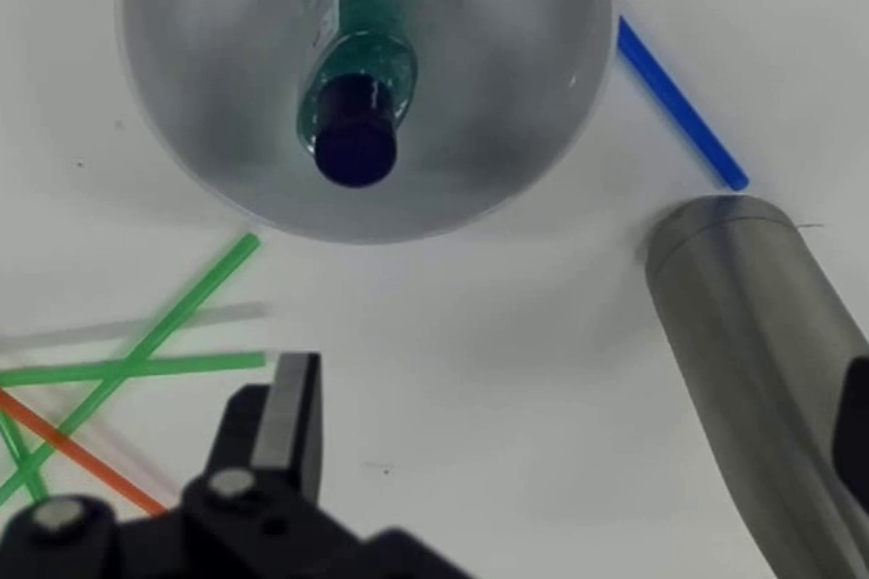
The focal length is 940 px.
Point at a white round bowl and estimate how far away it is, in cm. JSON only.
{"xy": [505, 44], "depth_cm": 35.2}
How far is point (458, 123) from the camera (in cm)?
36.1
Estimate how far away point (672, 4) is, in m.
0.37
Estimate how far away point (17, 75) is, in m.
0.38
